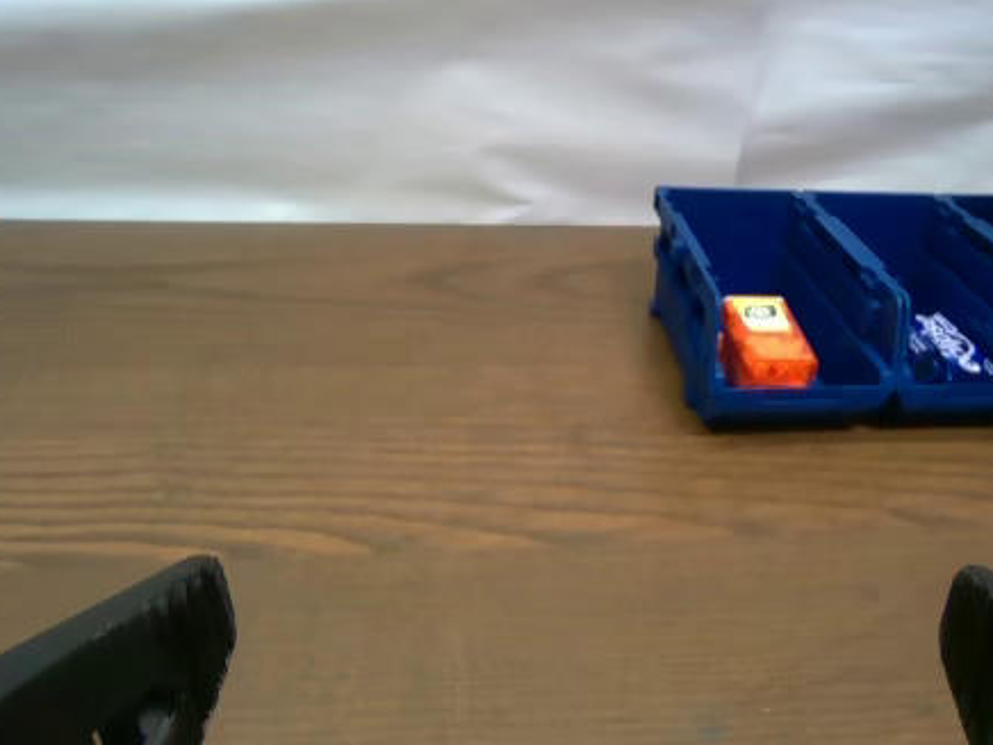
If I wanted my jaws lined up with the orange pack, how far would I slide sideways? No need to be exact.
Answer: right by 8 cm
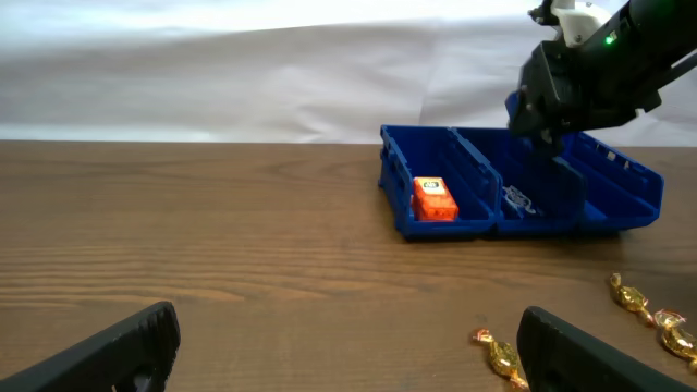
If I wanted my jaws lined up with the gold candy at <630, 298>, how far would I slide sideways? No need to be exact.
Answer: right by 26 cm
